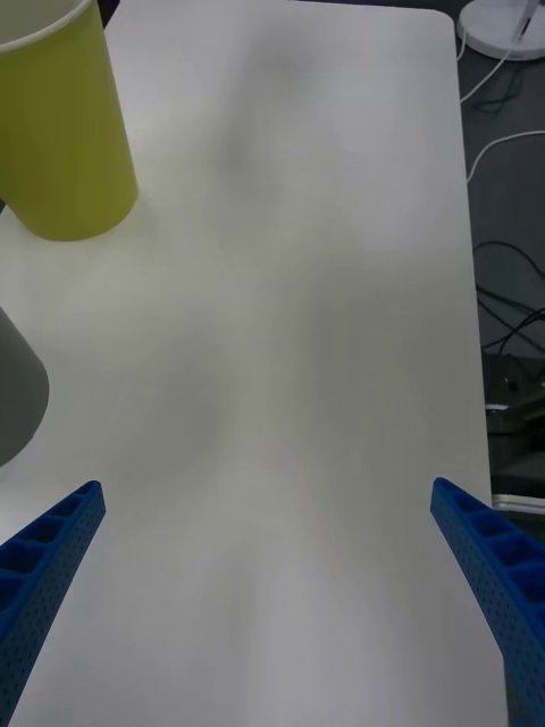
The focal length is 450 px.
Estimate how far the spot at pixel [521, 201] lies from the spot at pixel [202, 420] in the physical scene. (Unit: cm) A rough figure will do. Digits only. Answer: 168
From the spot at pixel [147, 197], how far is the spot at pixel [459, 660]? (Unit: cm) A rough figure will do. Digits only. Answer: 60
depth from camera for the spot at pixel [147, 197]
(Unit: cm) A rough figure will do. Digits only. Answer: 59
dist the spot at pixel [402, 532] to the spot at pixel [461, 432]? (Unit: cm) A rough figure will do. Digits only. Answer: 12
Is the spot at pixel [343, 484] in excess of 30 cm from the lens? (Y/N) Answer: Y
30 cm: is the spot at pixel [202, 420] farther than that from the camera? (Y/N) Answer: Y
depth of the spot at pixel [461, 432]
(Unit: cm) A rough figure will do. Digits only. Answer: 44
